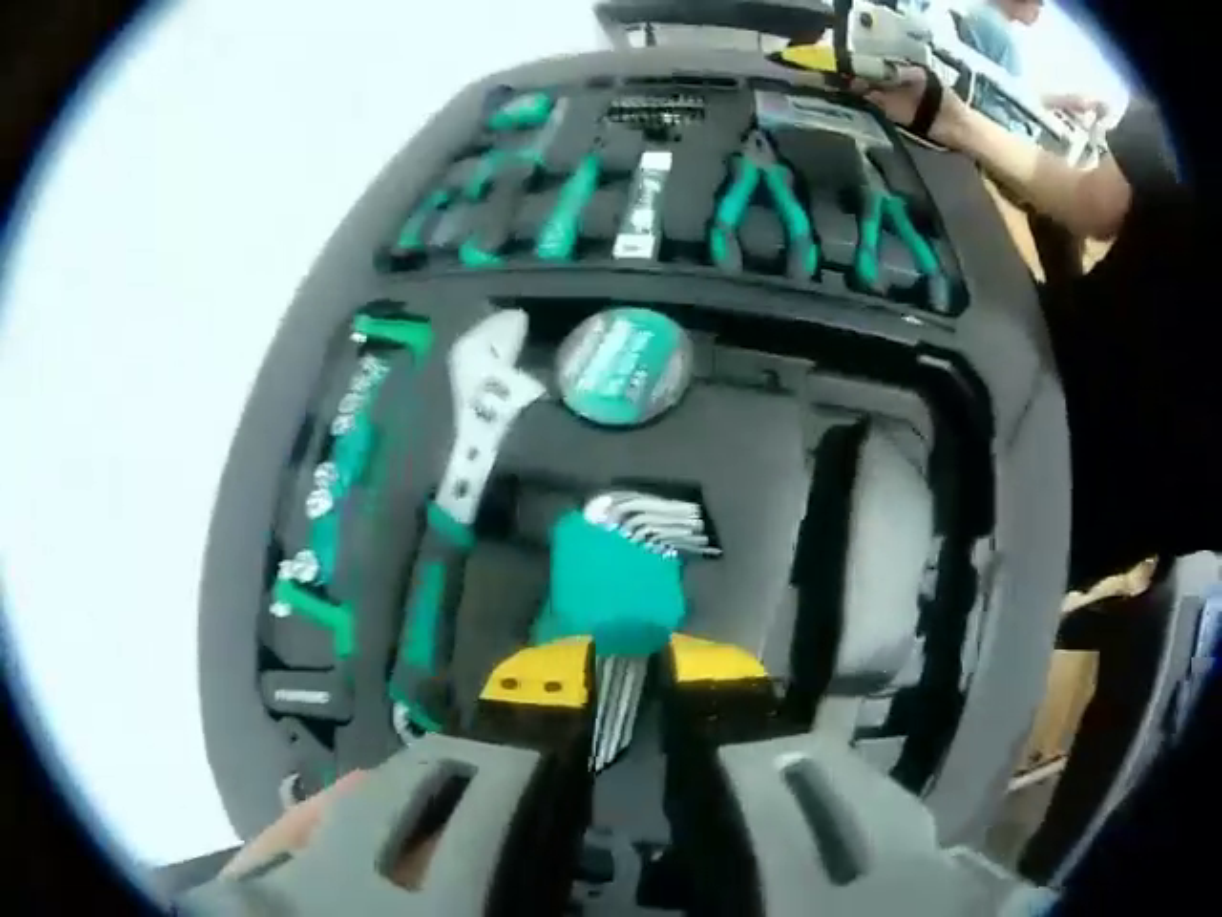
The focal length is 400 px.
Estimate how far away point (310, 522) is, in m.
0.169
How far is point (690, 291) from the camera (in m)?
0.167
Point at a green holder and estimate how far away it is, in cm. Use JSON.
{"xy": [611, 579], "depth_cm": 13.9}
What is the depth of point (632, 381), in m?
0.156
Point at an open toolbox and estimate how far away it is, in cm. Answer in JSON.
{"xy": [764, 451], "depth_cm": 14.1}
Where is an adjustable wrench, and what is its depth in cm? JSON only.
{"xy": [478, 411], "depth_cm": 16.6}
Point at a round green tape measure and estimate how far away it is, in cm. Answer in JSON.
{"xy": [623, 363], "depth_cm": 15.9}
